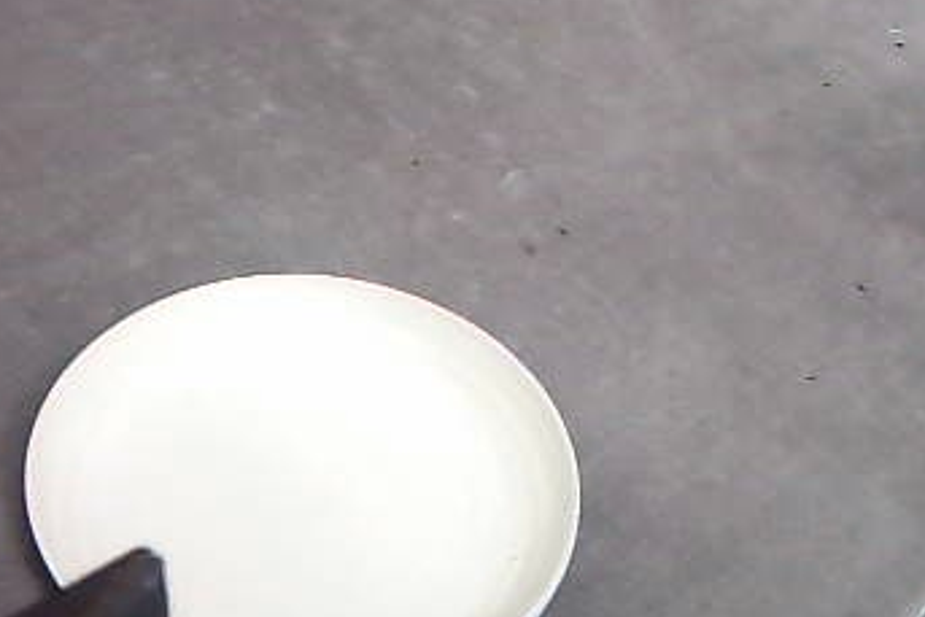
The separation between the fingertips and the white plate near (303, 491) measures 395mm.
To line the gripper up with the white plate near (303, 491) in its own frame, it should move 130mm left and 180mm down.
